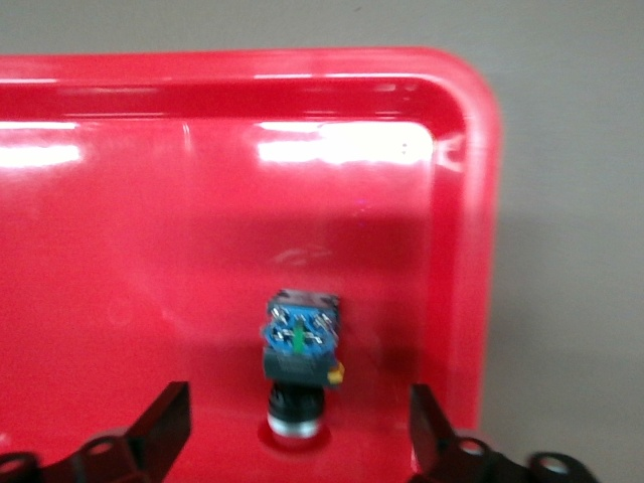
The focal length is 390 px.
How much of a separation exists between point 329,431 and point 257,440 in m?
0.048

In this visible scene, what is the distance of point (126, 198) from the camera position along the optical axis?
0.212 meters

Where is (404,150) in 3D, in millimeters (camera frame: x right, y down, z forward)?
(39, -47, 191)

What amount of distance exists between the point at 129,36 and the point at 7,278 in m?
0.156

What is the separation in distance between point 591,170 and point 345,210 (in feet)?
0.388

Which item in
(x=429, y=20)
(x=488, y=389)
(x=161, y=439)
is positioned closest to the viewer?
(x=161, y=439)

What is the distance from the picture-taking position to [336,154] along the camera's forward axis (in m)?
0.195

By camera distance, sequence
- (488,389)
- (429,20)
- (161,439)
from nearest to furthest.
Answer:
(161,439), (429,20), (488,389)

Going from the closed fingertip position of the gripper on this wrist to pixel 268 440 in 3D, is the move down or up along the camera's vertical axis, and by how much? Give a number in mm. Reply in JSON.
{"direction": "down", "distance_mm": 36}

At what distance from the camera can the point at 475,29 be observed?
0.180 meters

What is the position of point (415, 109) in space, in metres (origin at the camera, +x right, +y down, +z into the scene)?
(0.042, -0.063, 0.180)

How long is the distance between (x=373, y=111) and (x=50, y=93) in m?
0.155

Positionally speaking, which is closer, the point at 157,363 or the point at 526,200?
the point at 526,200

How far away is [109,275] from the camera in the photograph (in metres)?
0.220

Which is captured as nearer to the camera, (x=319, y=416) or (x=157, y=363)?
(x=319, y=416)

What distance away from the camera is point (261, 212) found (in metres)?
0.205

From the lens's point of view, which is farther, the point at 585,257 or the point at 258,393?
the point at 258,393

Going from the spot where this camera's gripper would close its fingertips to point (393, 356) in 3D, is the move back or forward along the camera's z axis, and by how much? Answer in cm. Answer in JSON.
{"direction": "forward", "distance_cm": 4.4}

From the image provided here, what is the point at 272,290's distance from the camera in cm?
21.1

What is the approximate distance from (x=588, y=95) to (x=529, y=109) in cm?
2.6

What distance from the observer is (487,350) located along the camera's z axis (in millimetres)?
203

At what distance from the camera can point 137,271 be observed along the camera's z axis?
0.218 meters

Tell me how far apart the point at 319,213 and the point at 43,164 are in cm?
15.6

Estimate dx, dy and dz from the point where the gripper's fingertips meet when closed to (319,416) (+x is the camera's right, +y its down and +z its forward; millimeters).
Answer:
(8, 22, 29)

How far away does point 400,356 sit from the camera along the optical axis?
0.682 ft

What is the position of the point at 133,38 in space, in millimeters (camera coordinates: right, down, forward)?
(-99, -107, 199)

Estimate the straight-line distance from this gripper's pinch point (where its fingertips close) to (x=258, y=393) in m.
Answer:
0.067
